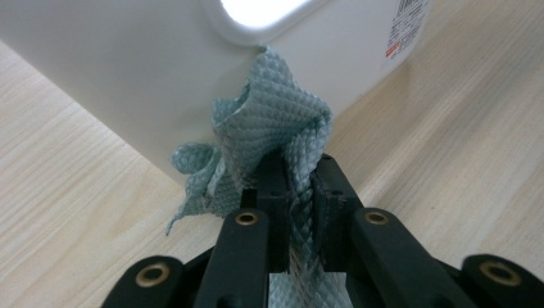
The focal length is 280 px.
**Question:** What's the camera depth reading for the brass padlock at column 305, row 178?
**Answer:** no brass padlock in this image

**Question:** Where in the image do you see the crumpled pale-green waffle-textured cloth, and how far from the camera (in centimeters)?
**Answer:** column 270, row 137, 9.7 cm

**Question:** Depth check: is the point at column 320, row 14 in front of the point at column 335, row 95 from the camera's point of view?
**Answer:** yes

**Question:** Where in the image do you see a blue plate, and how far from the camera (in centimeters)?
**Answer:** no blue plate in view

